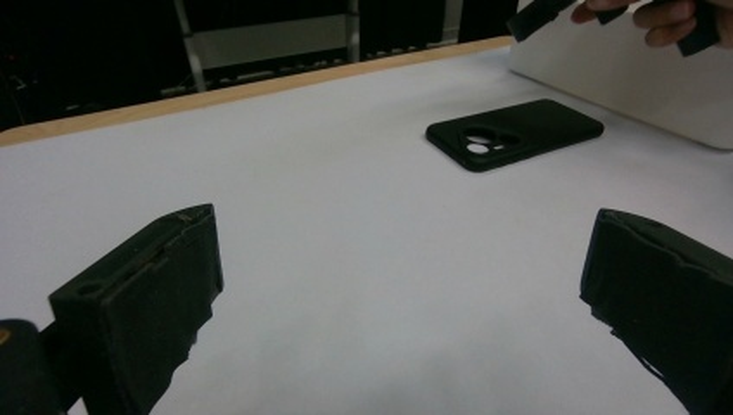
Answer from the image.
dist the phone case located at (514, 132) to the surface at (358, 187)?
Best guess: 6.2 in.
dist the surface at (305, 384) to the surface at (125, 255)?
Best guess: 4.9 in.
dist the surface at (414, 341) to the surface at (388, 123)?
Best guess: 9.5 in.
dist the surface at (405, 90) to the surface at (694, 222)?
Best guess: 11.7 in.
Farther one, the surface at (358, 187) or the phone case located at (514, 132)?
My answer is the phone case located at (514, 132).
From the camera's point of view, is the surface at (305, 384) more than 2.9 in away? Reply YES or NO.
YES.
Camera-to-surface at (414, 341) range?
7.3 in, roughly.
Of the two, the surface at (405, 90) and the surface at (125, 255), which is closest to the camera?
The surface at (125, 255) is closer.
